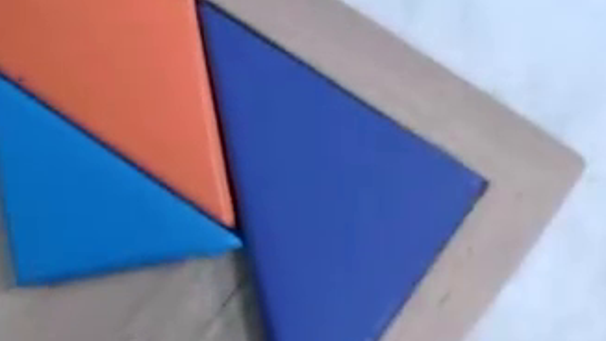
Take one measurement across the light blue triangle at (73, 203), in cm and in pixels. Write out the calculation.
Real size ≈ 2.5 cm
Edge pixels: (19, 285), (110, 150)
Size in pixels = √((110 - 19)² + (285 - 150)²) = 163 px
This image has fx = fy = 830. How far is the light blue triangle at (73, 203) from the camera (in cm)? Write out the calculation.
Depth = focal length · real size / size in pixels = 830 · 2.5 / 163 = 12.7 cm
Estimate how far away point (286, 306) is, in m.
0.124
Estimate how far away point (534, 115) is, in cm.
12.6
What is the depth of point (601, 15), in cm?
12.4
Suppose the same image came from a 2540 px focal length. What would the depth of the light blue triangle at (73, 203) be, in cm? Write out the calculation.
Depth = focal length · real size / size in pixels = 2540 · 2.5 / 163 = 39.0 cm
